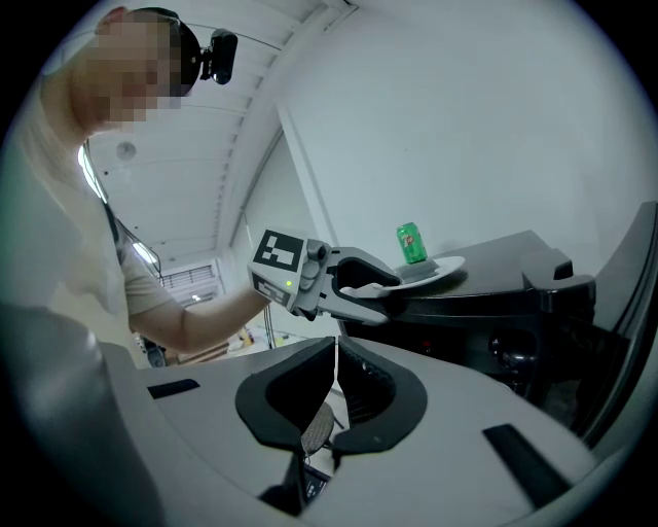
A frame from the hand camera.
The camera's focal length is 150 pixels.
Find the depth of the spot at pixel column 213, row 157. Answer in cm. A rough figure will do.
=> 140 centimeters
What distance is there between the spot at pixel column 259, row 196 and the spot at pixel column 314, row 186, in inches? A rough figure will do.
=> 51 inches
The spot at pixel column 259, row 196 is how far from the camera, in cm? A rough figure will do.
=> 171 centimeters
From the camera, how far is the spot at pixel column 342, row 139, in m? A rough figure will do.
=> 0.63 meters
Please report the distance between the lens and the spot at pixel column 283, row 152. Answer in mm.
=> 1252 millimeters
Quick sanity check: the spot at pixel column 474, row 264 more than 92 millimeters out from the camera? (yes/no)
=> yes
